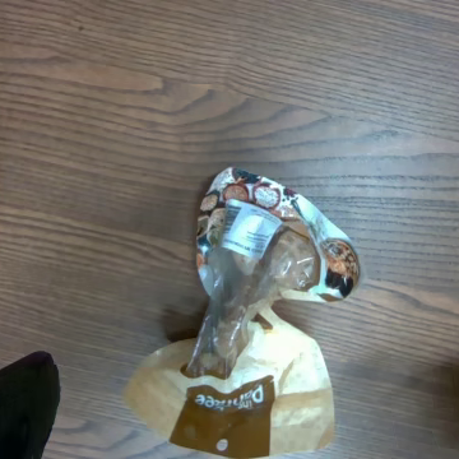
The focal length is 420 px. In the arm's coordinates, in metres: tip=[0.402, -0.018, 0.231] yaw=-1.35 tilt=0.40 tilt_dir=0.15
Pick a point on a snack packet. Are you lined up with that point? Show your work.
Snack packet: pixel (227, 390)
Spot straight below the gripper: (260, 264)
Offset right in the picture ≈ -0.022 m
Offset up in the picture ≈ -0.089 m
Picture right, in the arm's axes = (cos(yaw), sin(yaw)) = (cos(-1.35), sin(-1.35)) = (0.219, -0.976)
Picture up, in the arm's axes = (-sin(yaw), cos(yaw)) = (0.976, 0.219)
Move = offset right · picture right + offset up · picture up = -0.022 · (0.219, -0.976) + (-0.089) · (0.976, 0.219) = (-0.092, 0.002) m
New position = tip + move = (0.402, -0.018) + (-0.092, 0.002) = (0.310, -0.016) m
Distance to move = √((-0.092)² + 0.002²) = 0.092 m
Lined up (within 0.02 m)? 0.092 ≥ 0.02, so no
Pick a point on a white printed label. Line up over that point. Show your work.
White printed label: pixel (250, 227)
Spot straight below the gripper: (260, 264)
Offset right in the picture ≈ -0.008 m
Offset up in the picture ≈ 0.025 m
Picture right, in the arm's axes = (cos(yaw), sin(yaw)) = (cos(-1.35), sin(-1.35)) = (0.219, -0.976)
Picture up, in the arm's axes = (-sin(yaw), cos(yaw)) = (0.976, 0.219)
Move = offset right · picture right + offset up · picture up = -0.008 · (0.219, -0.976) + 0.025 · (0.976, 0.219) = (0.023, 0.013) m
New position = tip + move = (0.402, -0.018) + (0.023, 0.013) = (0.425, -0.005) m
Distance to move = √(0.023² + 0.013²) = 0.026 m
Already lined up (within 0.02 m)? 0.026 ≥ 0.02, so no
